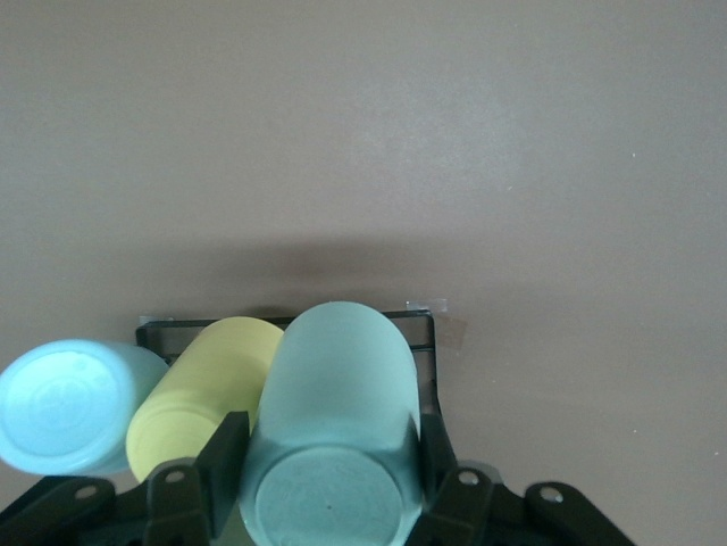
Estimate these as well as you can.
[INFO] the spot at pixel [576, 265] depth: 12.8 inches
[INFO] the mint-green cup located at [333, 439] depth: 4.9 inches
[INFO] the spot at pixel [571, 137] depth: 12.1 inches
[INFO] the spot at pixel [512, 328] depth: 13.2 inches
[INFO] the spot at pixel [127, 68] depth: 12.1 inches
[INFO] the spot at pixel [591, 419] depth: 13.7 inches
